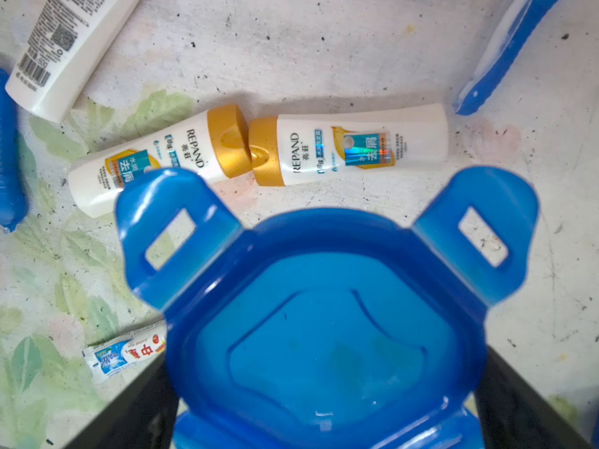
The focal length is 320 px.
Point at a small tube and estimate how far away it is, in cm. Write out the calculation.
Location: (302, 147)
Edge pixels: (251, 152), (448, 138)
Size in pixels = √((448 - 251)² + (152 - 138)²) = 197 px
True size ≈ 11.9 cm
Depth = focal length × true size / size in pixels = 320 × 11.9 / 197 = 19.3 cm
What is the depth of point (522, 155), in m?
0.210
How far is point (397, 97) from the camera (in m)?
0.208
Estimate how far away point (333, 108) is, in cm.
21.1
